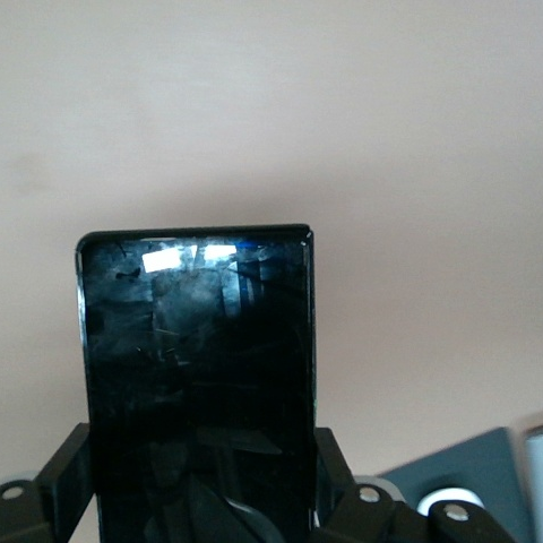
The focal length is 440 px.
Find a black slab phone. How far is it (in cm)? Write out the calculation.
Location: (197, 317)
Endpoints: (87, 389), (314, 383)
Size in the image = √((314 − 87)² + (389 − 383)²) = 227 px
Physical size ≈ 6.9 cm
Distance = focal length × physical size ÷ size in the image = 440 × 6.9 ÷ 227 = 13.4 cm
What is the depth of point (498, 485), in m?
0.443
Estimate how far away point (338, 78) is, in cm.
32.7
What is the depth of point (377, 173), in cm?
34.9
